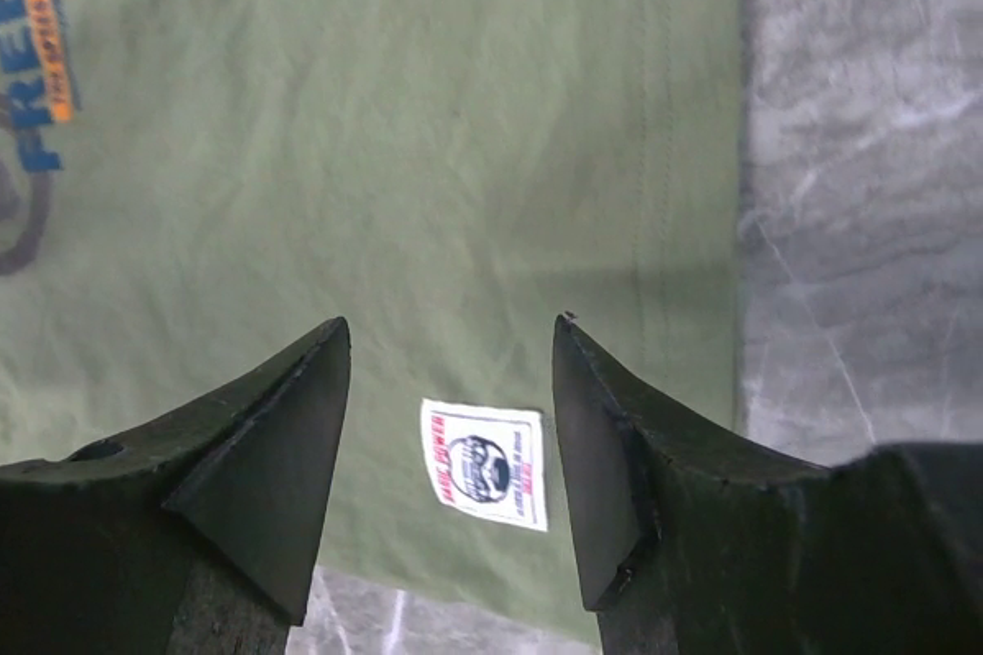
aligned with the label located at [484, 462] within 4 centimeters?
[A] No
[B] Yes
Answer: A
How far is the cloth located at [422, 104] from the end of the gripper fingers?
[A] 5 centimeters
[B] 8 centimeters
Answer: B
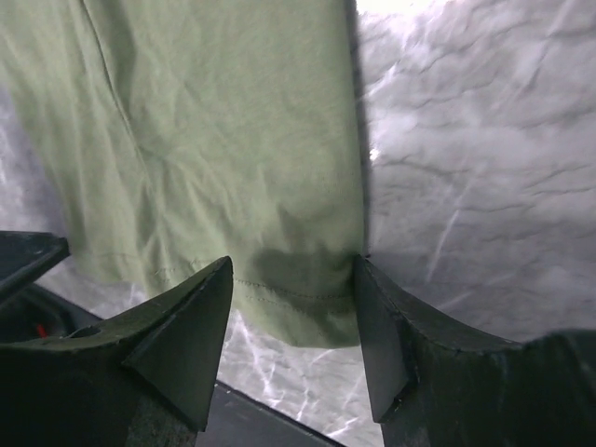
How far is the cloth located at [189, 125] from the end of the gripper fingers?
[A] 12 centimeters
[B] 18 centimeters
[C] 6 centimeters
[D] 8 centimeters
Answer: D
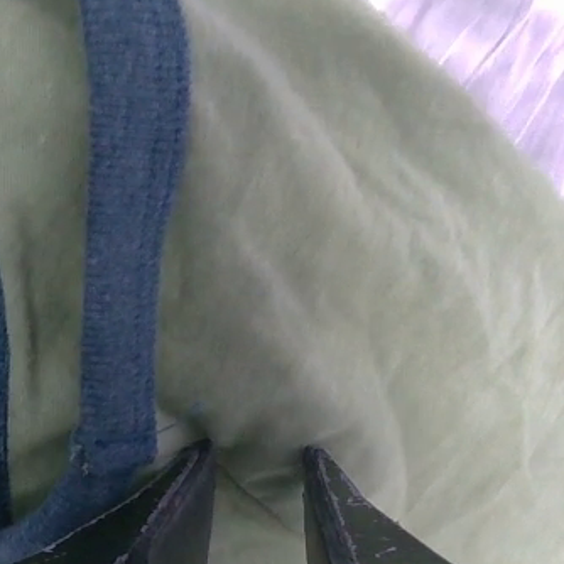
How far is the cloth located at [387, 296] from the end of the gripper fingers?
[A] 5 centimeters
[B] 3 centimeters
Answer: A
